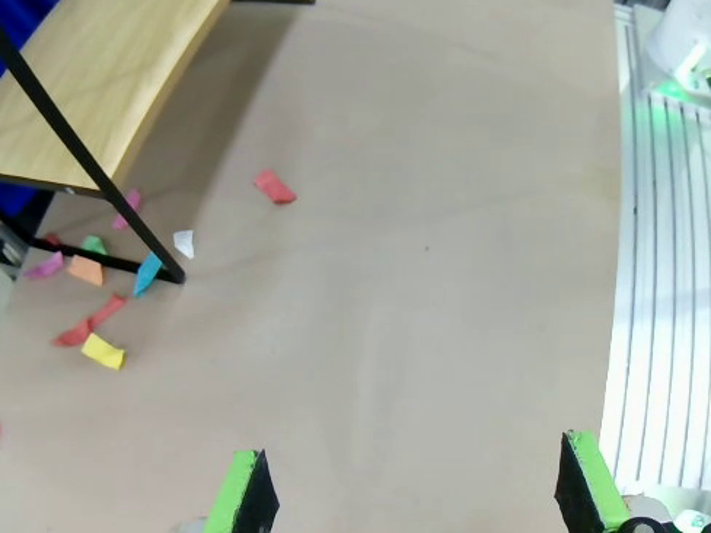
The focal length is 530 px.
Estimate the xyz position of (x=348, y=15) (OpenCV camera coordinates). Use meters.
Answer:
(-0.011, -0.318, 0.620)

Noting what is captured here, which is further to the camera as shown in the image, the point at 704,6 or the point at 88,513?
the point at 704,6

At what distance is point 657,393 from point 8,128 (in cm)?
72.7

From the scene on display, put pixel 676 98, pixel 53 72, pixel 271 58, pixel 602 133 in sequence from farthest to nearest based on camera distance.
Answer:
pixel 676 98 → pixel 271 58 → pixel 602 133 → pixel 53 72

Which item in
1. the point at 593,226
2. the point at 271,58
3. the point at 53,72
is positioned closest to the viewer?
the point at 53,72

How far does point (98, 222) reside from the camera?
51.4 cm

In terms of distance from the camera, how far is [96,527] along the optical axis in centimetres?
38.8

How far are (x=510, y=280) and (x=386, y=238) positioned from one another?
0.393ft

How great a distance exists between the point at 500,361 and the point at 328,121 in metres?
0.301

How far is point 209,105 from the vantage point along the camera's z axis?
570mm

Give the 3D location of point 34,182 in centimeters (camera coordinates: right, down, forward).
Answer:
(-24.4, -6.6, 34.7)

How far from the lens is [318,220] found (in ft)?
1.634

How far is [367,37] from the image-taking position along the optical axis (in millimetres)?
600

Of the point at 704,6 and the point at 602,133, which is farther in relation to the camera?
the point at 704,6

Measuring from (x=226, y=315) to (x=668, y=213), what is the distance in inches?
23.29

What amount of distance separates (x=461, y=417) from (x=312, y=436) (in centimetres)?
12.3

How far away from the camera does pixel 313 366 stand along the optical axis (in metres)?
0.441

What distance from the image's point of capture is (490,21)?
23.96 inches

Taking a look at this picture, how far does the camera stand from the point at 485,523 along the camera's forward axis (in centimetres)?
38.0

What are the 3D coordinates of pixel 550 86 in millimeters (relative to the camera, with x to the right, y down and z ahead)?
(221, -210, 559)

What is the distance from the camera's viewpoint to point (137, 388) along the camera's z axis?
0.439m

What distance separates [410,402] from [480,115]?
0.311 metres

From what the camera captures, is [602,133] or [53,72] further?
[602,133]
